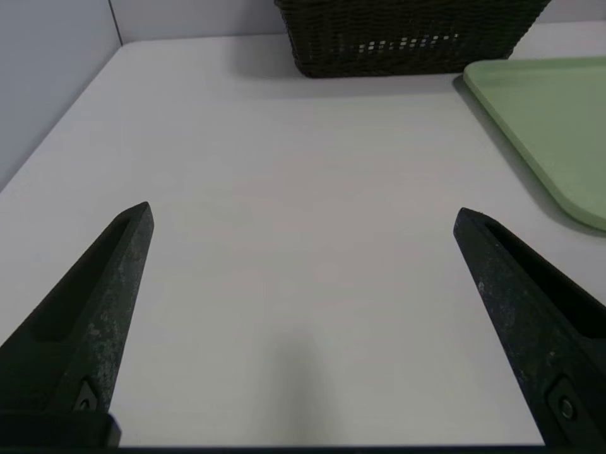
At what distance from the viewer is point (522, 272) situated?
9.7cm

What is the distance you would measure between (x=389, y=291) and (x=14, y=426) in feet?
0.686

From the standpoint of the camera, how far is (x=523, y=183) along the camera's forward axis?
0.317 metres

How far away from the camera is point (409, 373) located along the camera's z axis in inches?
8.03

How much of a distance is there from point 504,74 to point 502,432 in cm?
39.4

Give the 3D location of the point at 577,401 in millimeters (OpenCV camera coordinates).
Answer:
(50, 32, 77)

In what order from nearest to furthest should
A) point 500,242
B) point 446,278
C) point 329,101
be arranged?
1. point 500,242
2. point 446,278
3. point 329,101

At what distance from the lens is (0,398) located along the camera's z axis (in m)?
0.058

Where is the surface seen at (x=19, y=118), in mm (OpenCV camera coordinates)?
(-260, -99, 352)

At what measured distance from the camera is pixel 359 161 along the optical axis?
1.119 feet

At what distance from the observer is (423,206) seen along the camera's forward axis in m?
0.299

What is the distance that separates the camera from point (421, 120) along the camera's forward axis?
39.1cm

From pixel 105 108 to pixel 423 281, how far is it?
371 millimetres

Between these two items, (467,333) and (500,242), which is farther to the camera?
(467,333)

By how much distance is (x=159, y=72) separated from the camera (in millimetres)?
492

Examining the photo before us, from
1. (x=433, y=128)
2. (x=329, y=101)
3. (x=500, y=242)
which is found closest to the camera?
(x=500, y=242)

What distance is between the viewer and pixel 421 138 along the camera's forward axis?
1.202 ft

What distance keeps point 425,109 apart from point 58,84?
38.3 cm

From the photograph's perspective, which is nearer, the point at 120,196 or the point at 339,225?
the point at 339,225

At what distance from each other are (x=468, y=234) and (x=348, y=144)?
252 mm

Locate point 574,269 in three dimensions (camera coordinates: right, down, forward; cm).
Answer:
(16.2, 2.6, 25.5)

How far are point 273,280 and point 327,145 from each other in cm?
15.7

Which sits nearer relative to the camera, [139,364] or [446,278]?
[139,364]
